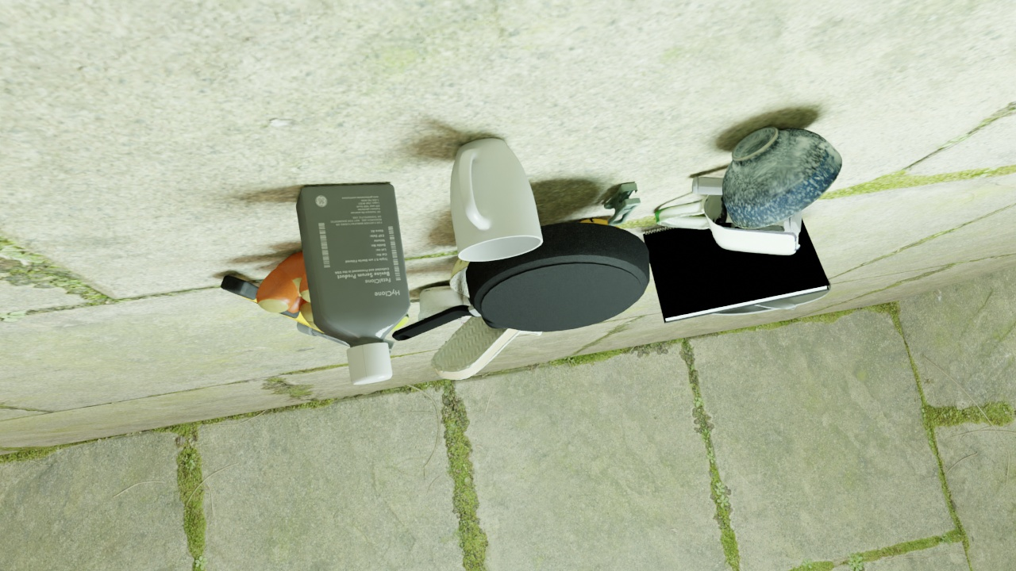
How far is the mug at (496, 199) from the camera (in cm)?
59.3
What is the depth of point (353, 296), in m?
0.623
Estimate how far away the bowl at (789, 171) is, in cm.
69.4
